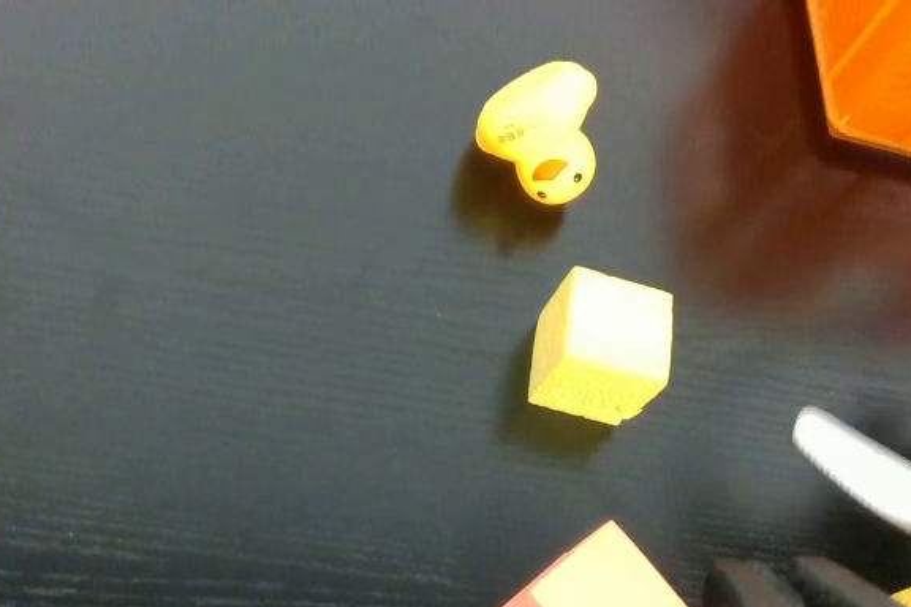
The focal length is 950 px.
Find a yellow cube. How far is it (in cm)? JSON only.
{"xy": [604, 331], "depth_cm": 32.0}
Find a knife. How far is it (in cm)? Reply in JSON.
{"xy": [869, 470], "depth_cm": 36.7}
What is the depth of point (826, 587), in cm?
10.2
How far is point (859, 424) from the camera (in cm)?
37.7
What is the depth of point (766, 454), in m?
0.359
